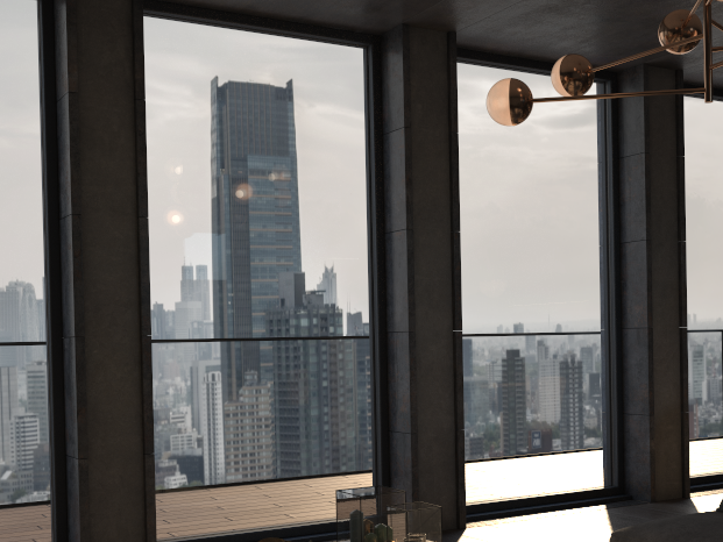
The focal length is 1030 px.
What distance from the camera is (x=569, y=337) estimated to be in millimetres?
6977

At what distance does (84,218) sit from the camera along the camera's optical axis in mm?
5204

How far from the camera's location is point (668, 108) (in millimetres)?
7188

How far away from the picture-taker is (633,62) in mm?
7031

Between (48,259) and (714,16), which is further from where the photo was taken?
(714,16)

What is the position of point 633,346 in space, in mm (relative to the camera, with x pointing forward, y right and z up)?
(7041, 1892, -520)

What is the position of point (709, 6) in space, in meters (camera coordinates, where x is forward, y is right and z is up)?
(4.02, 1.35, 1.02)

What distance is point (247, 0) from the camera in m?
5.74

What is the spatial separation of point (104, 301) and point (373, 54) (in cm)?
228

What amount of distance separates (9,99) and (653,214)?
4171mm

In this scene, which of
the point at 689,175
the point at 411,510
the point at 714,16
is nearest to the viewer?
the point at 411,510

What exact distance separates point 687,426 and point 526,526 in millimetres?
1653

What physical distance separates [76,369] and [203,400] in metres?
0.83

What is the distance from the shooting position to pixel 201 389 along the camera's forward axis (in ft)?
18.7

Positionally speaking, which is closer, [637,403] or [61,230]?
[61,230]

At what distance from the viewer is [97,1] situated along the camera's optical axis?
532 cm

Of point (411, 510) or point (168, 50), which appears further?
point (168, 50)

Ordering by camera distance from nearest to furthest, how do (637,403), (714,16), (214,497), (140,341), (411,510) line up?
(411,510) < (140,341) < (214,497) < (714,16) < (637,403)

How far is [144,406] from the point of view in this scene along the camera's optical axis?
524 cm

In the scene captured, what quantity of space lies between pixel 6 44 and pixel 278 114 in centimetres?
149

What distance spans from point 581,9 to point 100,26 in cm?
263

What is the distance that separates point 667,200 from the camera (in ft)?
23.4

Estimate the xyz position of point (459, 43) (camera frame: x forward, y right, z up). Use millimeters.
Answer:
(6566, 617, 1419)
